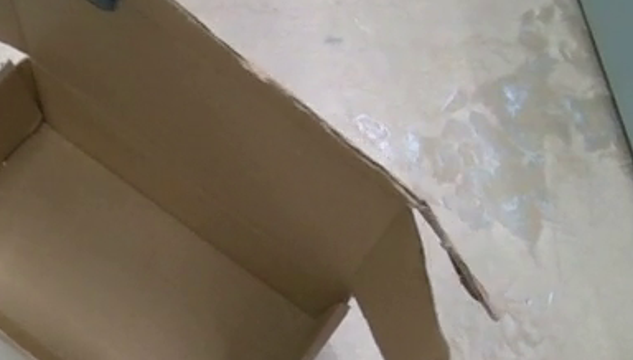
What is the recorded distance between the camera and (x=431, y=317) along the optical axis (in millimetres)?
219

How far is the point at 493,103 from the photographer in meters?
0.428

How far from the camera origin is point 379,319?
259 millimetres

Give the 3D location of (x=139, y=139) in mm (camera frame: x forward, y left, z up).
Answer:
(297, 74, 17)

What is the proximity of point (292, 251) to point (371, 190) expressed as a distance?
0.277 feet

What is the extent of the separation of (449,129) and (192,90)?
0.218 metres

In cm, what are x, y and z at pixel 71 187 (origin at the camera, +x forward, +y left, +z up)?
(35.4, 12.4, -0.3)

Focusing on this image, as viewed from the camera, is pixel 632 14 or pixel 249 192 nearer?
pixel 249 192

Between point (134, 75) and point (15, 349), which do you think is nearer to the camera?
point (134, 75)

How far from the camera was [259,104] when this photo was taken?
0.210 m

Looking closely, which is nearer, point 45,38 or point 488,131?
point 45,38

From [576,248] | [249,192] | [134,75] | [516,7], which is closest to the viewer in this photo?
[134,75]

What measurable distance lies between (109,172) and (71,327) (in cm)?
8.3

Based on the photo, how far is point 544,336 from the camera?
1.194ft

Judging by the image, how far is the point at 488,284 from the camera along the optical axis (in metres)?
0.372

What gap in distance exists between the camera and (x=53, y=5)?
0.761ft

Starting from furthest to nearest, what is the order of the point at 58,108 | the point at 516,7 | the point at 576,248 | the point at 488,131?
1. the point at 516,7
2. the point at 488,131
3. the point at 576,248
4. the point at 58,108

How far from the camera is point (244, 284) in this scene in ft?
1.137

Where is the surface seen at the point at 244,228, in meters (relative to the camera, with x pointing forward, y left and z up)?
(0.305, 0.031, -0.021)

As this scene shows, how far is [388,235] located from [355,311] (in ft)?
0.428

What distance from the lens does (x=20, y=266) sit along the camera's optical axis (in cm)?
33.0

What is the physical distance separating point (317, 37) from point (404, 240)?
0.760ft

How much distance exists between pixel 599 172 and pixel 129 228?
10.22 inches
